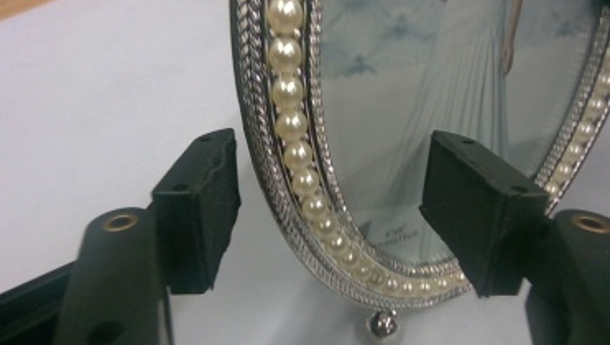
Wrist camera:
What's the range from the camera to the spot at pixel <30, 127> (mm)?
roughly 189 millimetres
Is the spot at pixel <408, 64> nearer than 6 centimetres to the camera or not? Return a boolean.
false
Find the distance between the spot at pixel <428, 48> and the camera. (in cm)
roughly 10.1 centimetres
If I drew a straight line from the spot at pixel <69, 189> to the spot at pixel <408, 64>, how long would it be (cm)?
roughly 15.8 centimetres
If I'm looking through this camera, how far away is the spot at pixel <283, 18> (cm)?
roughly 7.1 centimetres
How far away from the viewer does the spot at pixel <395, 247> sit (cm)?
roughly 10.6 centimetres
